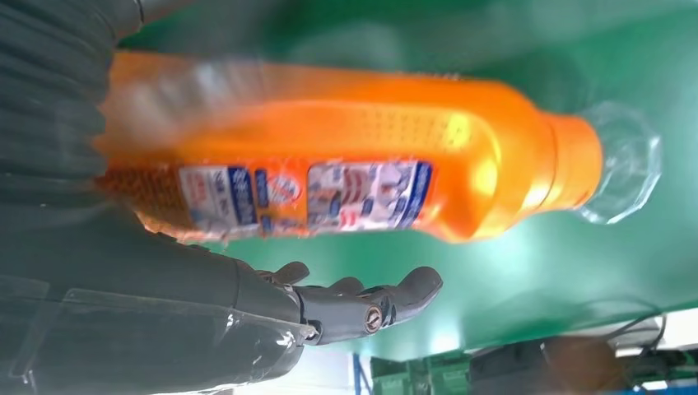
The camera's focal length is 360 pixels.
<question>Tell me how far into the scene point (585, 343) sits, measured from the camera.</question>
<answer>74.2 centimetres.</answer>
